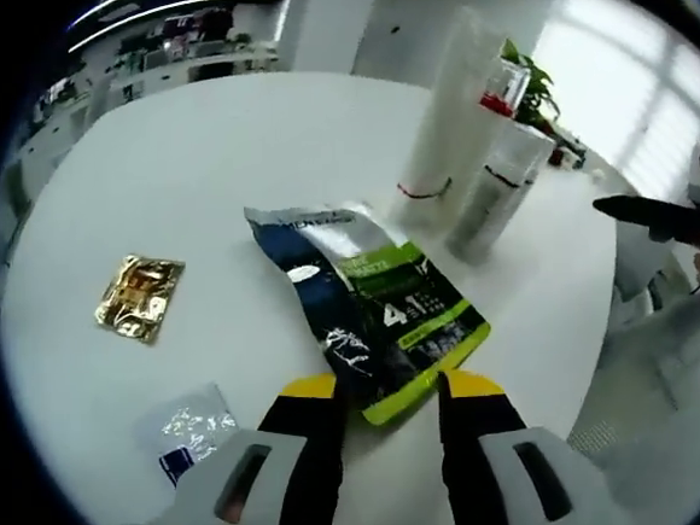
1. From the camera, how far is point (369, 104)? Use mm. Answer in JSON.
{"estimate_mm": 528}
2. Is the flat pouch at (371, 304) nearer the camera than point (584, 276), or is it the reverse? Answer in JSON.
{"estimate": "flat pouch at (371, 304)"}
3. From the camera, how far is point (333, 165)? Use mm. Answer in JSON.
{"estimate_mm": 273}
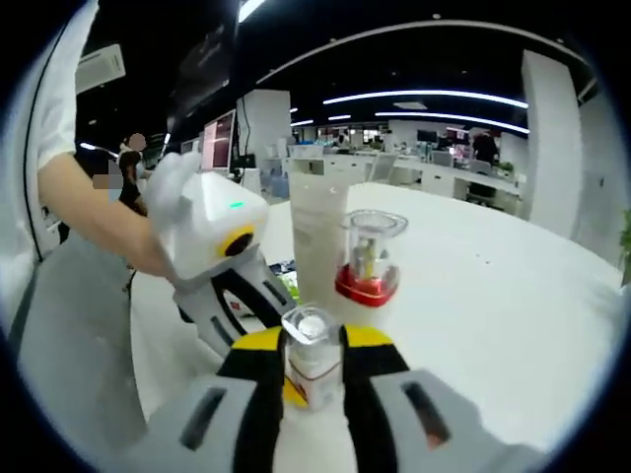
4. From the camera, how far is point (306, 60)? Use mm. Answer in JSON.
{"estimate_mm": 2769}
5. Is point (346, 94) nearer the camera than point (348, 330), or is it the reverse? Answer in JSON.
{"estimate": "point (348, 330)"}
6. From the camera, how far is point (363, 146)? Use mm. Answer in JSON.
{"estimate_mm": 4869}
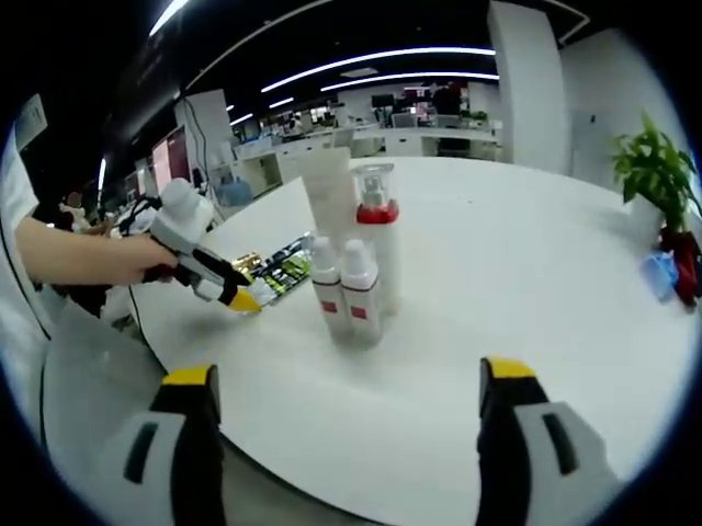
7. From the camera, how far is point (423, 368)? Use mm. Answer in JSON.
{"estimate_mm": 199}
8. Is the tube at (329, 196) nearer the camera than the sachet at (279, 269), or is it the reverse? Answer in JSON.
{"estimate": "tube"}
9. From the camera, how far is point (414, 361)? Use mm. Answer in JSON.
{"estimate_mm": 209}
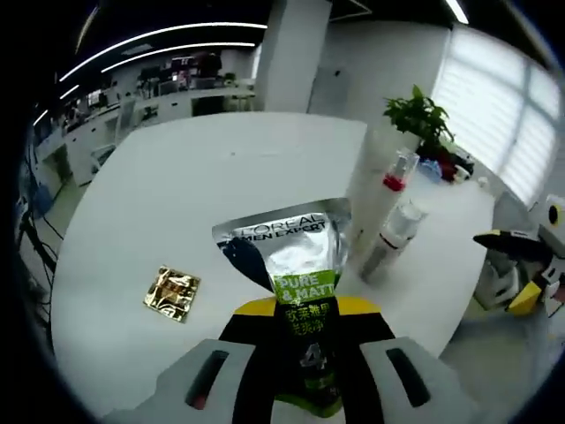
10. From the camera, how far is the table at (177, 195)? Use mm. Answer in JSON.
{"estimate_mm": 302}
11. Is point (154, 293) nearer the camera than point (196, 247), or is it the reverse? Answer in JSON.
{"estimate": "point (154, 293)"}
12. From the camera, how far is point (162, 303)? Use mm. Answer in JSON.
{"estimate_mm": 161}
